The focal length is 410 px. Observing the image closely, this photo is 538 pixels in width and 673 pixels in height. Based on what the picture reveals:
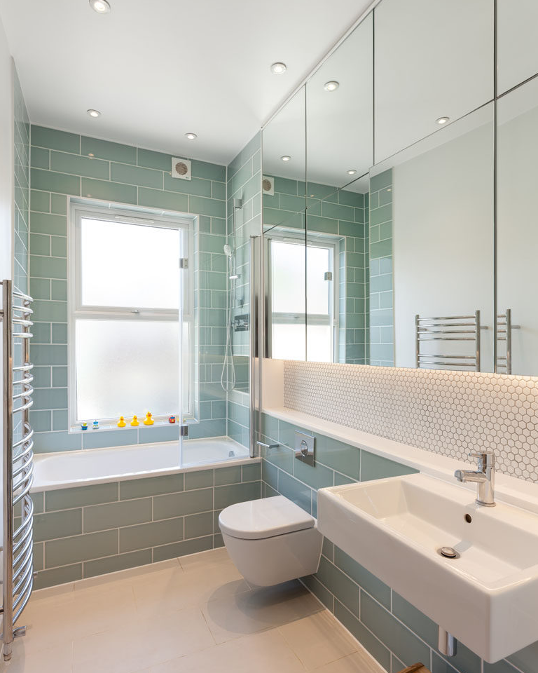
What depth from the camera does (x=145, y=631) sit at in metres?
2.07

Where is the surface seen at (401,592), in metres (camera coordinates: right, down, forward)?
(0.36, 0.70, 1.13)

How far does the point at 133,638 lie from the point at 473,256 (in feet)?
7.58

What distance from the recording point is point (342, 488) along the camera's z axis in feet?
5.07

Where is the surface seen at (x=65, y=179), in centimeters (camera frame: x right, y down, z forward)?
(-155, -120, 316)

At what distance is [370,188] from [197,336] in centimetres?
165

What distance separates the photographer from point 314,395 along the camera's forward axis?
2.77m

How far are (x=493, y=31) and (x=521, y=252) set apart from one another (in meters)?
0.74

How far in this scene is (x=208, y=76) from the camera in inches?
97.6

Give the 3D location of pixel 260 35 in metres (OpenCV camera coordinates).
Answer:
(-0.04, -1.56, 2.14)

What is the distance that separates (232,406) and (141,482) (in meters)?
0.80

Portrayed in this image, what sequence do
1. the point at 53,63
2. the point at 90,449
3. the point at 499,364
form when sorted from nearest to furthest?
the point at 499,364, the point at 53,63, the point at 90,449

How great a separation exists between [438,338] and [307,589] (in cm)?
175

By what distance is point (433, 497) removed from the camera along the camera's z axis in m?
1.49

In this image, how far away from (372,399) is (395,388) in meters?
0.19

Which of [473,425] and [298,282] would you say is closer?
[473,425]

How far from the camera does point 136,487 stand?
2660mm

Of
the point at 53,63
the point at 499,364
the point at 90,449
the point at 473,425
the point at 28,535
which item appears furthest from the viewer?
the point at 90,449

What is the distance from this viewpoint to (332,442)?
2.24m

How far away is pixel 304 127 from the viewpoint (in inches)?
99.4

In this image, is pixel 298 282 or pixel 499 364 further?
pixel 298 282

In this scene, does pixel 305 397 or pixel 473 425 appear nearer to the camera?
pixel 473 425

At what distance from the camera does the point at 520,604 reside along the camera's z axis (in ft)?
2.99
